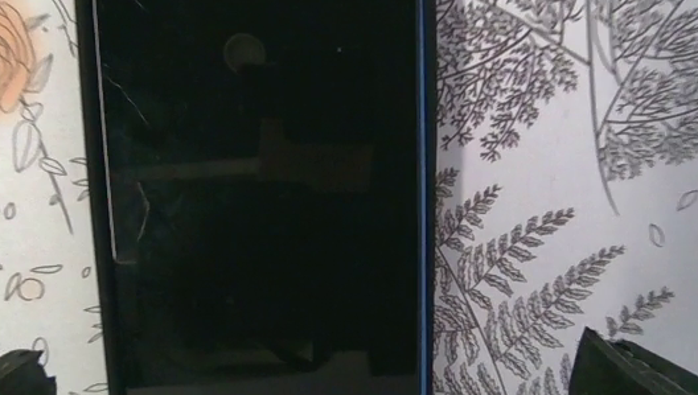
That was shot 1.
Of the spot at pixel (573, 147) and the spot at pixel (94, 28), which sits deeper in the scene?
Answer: The spot at pixel (573, 147).
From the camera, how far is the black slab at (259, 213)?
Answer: 128 millimetres.
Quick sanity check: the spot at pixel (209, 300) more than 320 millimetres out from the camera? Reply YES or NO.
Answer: NO.
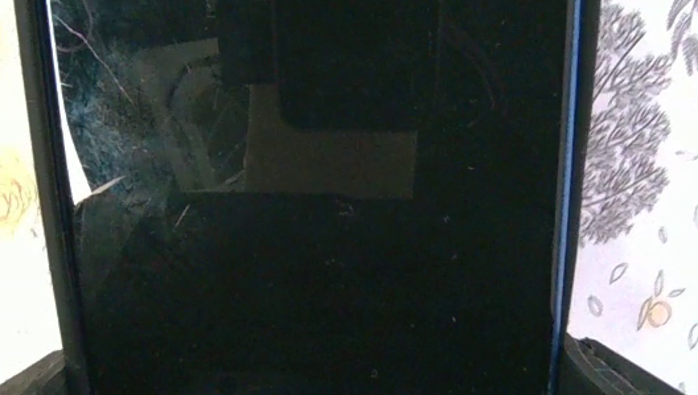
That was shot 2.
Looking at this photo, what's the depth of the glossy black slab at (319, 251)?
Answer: 82 millimetres.
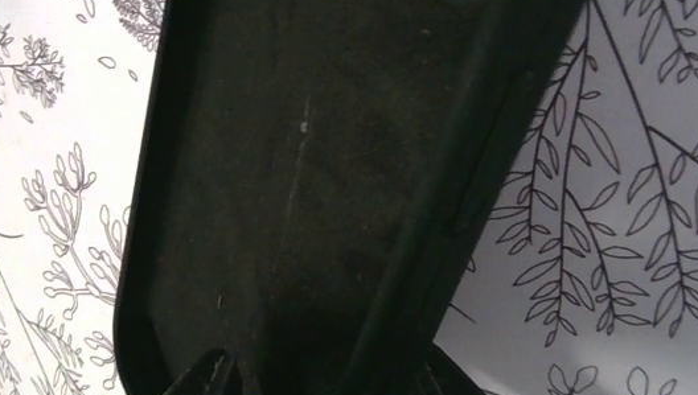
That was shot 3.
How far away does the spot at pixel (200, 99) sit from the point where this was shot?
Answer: 110 millimetres.
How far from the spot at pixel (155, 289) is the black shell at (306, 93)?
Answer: 64 millimetres.
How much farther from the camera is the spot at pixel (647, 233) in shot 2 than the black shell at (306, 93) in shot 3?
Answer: 84 millimetres.
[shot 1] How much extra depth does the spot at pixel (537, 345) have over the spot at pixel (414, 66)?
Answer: 32 millimetres.
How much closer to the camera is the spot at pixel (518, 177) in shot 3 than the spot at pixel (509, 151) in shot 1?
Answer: 53 millimetres.
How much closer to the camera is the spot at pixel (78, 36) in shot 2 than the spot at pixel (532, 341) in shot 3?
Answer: 26 millimetres.
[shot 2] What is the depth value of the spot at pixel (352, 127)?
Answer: 78 millimetres.
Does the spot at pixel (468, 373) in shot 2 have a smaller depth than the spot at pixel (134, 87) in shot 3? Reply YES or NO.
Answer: YES.
